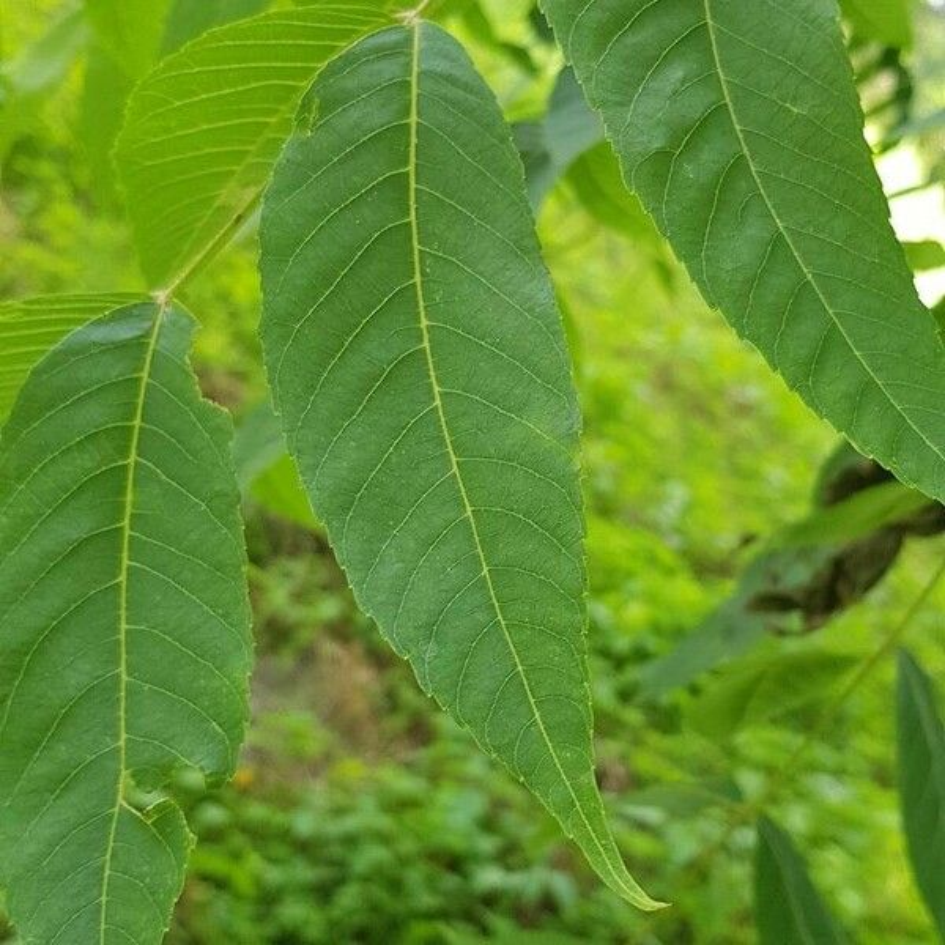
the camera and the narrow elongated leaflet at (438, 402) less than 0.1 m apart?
no
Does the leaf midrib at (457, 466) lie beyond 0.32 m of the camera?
no
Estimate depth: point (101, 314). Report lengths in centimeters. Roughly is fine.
I'd estimate 26 cm.
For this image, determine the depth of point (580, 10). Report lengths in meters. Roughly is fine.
The depth is 0.23 m.
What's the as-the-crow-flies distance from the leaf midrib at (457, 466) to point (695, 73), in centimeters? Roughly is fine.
5 cm or so.
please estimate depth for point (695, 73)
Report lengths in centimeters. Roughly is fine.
Approximately 22 cm.
